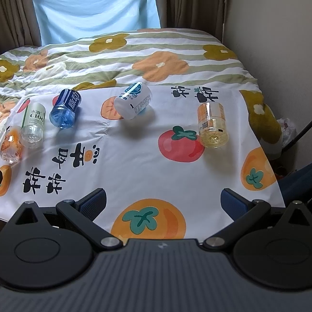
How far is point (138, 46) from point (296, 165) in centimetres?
111.8

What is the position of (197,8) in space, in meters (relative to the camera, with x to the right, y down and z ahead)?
(0.318, -1.156, 1.025)

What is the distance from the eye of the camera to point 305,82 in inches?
19.99

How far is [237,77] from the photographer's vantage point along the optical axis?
2.267 feet

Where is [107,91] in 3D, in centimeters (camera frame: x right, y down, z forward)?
(-14.1, -18.5, 47.6)

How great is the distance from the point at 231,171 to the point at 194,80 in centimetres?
54.9

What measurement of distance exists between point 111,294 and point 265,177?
11.95 inches

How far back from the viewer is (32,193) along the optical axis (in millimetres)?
321

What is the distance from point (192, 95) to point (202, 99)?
0.095ft

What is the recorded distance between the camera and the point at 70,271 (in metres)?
0.041

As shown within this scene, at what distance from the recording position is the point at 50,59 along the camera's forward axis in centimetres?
97.6

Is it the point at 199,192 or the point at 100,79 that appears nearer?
the point at 199,192

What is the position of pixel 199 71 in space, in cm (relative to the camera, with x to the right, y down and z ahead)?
(20.9, -40.9, 78.4)

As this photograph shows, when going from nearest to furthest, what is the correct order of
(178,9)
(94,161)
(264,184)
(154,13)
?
1. (264,184)
2. (94,161)
3. (178,9)
4. (154,13)

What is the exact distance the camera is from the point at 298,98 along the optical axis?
0.575 metres

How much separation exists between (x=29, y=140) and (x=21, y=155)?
0.165 feet

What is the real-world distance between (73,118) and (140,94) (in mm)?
173

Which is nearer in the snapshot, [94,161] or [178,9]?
[94,161]

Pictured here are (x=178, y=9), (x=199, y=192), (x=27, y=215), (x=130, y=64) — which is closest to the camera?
(x=27, y=215)

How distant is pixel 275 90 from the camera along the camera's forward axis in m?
0.738

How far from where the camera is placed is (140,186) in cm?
32.6

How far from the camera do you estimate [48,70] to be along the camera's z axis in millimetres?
910

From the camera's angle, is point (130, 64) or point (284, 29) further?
point (130, 64)
